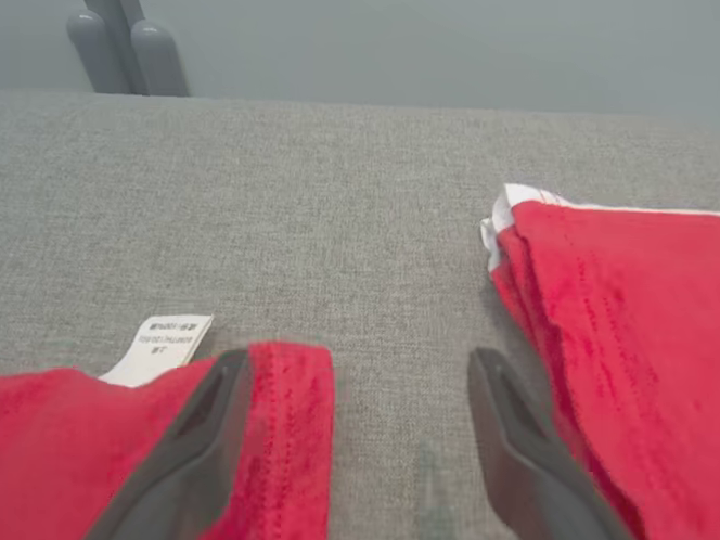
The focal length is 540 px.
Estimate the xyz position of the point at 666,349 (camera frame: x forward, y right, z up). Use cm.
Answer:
(13.2, 7.5, -2.0)

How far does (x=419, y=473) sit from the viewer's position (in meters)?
0.15

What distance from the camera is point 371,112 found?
0.857 feet

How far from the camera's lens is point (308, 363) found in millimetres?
154

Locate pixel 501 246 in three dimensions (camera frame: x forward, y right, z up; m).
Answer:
(0.184, 0.047, 0.008)

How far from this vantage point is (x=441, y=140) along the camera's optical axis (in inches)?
9.83

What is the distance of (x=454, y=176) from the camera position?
0.757 feet

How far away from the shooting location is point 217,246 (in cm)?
19.8

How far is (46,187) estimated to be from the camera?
8.46 inches

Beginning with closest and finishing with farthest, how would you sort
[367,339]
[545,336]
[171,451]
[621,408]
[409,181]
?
1. [171,451]
2. [621,408]
3. [545,336]
4. [367,339]
5. [409,181]

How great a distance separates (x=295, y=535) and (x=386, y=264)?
0.327 ft

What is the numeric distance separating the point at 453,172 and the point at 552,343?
108 millimetres

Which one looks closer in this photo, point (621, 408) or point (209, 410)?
point (209, 410)

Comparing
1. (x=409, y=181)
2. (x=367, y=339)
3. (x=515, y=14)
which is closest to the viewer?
(x=367, y=339)

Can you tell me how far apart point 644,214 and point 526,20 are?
34.8 centimetres

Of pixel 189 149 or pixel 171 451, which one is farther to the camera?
pixel 189 149

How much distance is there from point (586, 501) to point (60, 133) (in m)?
0.25

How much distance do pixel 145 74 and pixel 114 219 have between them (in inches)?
14.47

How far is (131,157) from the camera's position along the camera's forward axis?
0.23 m

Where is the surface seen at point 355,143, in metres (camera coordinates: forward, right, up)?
(0.244, -0.003, 0.056)

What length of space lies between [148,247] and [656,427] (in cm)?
16.9

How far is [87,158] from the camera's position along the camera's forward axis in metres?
0.23

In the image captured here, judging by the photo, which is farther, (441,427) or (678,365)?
(441,427)
